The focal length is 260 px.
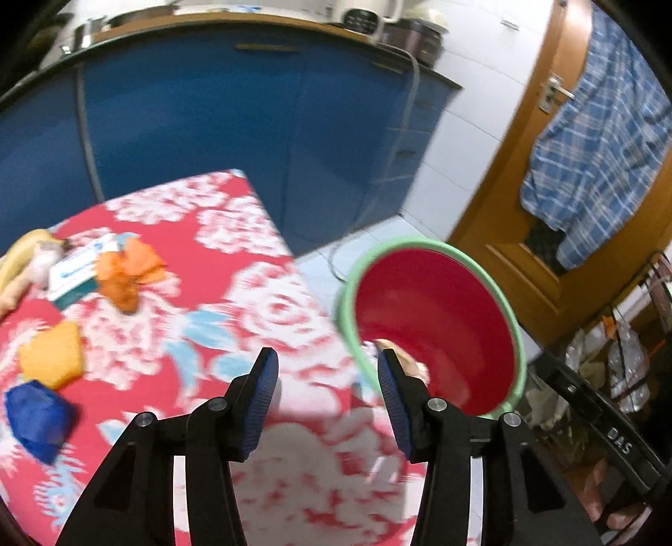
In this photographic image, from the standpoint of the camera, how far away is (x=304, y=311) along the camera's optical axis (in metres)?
0.213

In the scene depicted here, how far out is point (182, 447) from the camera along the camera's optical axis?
0.061 meters

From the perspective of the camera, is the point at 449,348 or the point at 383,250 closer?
the point at 383,250

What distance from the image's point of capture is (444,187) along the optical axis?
108.8 cm

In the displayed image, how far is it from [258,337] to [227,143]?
1.543 ft

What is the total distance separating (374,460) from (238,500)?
95 mm

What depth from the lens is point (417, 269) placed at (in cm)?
35.9

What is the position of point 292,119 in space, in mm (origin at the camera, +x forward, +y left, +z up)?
(522, 89, 400)

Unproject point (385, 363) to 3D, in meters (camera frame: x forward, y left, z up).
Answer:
(0.107, -0.024, -0.033)

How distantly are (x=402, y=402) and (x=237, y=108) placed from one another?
1.857ft

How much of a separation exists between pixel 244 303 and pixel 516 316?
1269mm

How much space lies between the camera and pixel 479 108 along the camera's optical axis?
2.510ft

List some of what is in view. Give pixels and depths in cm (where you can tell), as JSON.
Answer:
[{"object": "red floral tablecloth", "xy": [251, 303], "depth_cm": 20.7}, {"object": "banana peel", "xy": [16, 269]}, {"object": "small carton", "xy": [75, 273]}]

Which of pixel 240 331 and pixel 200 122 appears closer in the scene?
pixel 240 331

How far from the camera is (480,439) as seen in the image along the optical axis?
0.200 feet

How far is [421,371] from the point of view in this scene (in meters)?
0.443

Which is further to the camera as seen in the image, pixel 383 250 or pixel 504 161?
pixel 504 161

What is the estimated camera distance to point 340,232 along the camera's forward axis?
3.474 ft
